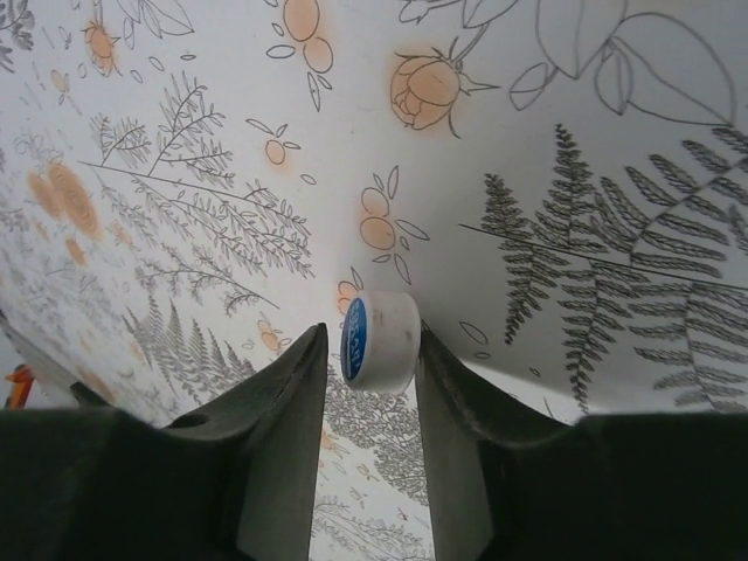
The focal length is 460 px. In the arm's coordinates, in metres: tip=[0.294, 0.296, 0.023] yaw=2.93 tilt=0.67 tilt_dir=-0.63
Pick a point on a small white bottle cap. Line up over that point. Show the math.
Small white bottle cap: at (380, 344)
Spot straight below the gripper: (370, 337)
Offset right in the image ≈ 0.012 m
Offset up in the image ≈ 0.013 m
Image right, in the arm's axes = (cos(yaw), sin(yaw)) = (cos(2.93), sin(2.93)) = (-0.978, 0.210)
Image up, in the arm's axes = (-sin(yaw), cos(yaw)) = (-0.210, -0.978)
Move = offset right * image right + offset up * image up = 0.012 * (-0.978, 0.210) + 0.013 * (-0.210, -0.978) = (-0.014, -0.010) m
Target = tip + move = (0.294, 0.296) + (-0.014, -0.010) = (0.280, 0.286) m
Length of the move = sqrt((-0.014)^2 + (-0.010)^2) = 0.017 m
Lined up to begin with (within 0.02 m)? 0.017 < 0.02, so yes
